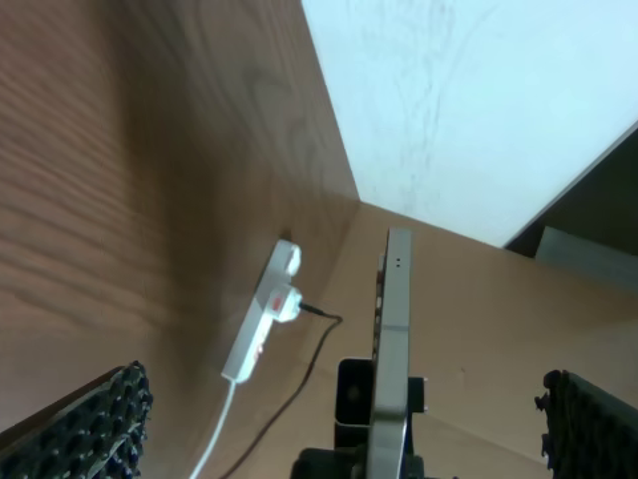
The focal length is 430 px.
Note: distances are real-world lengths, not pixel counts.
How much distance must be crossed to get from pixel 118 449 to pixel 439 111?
0.532m

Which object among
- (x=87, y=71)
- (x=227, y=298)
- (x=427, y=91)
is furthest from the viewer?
(x=227, y=298)

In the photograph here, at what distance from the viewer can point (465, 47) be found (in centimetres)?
40.7

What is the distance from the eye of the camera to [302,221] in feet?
2.318

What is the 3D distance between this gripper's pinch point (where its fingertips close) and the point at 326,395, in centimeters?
91.9

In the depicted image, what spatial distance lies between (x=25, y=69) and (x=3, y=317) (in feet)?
0.448

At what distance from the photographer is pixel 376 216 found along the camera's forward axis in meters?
1.067

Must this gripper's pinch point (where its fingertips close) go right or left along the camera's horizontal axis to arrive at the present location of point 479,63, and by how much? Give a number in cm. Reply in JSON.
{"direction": "right", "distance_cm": 15.3}

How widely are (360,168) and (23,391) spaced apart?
67.7 cm

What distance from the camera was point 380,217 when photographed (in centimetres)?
106.3

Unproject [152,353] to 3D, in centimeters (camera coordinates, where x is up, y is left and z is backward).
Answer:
(-10.7, 15.6, -42.2)

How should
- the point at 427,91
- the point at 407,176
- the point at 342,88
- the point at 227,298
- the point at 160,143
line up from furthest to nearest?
1. the point at 407,176
2. the point at 342,88
3. the point at 227,298
4. the point at 427,91
5. the point at 160,143

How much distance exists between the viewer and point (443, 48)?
423 millimetres

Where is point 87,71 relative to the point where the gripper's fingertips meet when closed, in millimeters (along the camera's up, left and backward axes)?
(128, 136, -156)

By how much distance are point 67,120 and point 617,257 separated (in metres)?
1.102

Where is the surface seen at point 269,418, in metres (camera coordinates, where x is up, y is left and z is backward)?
(-0.391, 0.107, -0.954)

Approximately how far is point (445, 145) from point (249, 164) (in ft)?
1.000

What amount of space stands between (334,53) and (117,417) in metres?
0.502

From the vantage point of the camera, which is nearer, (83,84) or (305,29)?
(83,84)

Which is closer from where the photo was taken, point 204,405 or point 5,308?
point 5,308

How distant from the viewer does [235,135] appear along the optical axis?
42.3 cm

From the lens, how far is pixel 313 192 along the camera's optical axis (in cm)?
70.5

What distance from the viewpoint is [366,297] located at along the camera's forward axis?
39.71 inches

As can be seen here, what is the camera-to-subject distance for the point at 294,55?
47.7 centimetres

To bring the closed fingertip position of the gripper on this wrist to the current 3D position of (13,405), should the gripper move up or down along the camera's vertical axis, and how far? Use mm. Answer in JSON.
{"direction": "down", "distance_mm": 71}

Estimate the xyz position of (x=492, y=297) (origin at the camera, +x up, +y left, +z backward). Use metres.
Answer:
(-0.132, -0.397, -0.953)
